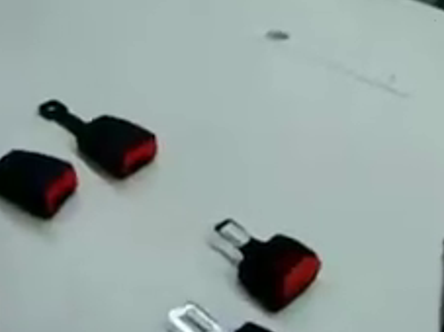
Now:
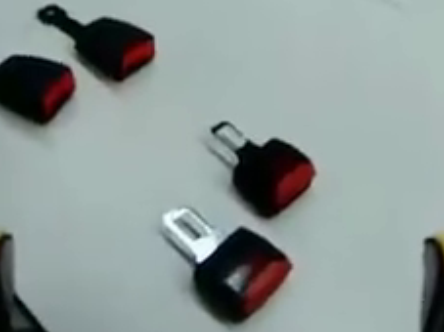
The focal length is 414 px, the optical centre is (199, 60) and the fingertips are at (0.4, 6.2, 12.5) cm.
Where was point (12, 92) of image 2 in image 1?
[14, 186]
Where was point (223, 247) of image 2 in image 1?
out of view
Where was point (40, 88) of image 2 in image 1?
[42, 184]
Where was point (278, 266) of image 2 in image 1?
out of view
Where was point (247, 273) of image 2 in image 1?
out of view
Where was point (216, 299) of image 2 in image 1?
out of view
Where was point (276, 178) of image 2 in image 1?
[282, 273]
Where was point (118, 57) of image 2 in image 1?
[120, 155]
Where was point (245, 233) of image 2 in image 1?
[252, 328]
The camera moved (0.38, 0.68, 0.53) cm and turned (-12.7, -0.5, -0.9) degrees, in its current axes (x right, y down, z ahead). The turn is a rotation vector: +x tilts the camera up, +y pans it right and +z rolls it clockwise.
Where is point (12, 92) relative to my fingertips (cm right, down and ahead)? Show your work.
Match in image 1: (14, 186)
Lens distortion: too large to triangulate
Depth ≈ 32.3 cm
Right of the camera ≈ -15.7 cm
Down from the camera ≈ 2.7 cm
Offset = (right, down, depth) - fingertips = (-15.7, 2.7, 32.3) - (0.4, 6.2, 12.5) = (-16.1, -3.5, 19.8) cm
Between the fingers? no
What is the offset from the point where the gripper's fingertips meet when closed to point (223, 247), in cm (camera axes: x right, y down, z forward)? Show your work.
Match in image 1: out of view, so can't triangulate
Depth ≈ 24.1 cm
Right of the camera ≈ 1.5 cm
Down from the camera ≈ 11.7 cm
Offset = (right, down, depth) - fingertips = (1.5, 11.7, 24.1) - (0.4, 6.2, 12.5) = (1.1, 5.5, 11.6) cm
Between the fingers? no
